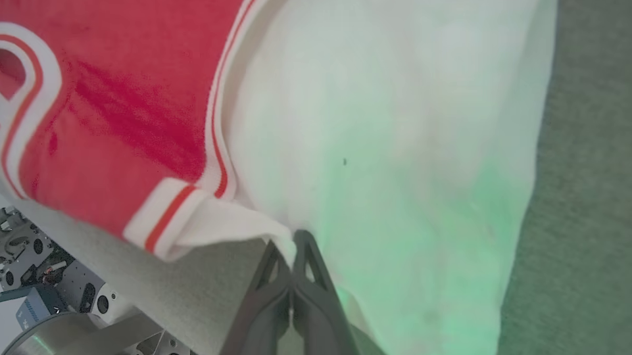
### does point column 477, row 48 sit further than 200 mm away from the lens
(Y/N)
N

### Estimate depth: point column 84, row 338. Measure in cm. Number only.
30.3

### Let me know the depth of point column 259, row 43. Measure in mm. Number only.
140

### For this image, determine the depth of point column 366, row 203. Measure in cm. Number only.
12.4

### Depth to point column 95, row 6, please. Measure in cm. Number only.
17.0

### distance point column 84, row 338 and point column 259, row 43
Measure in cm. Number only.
34.8

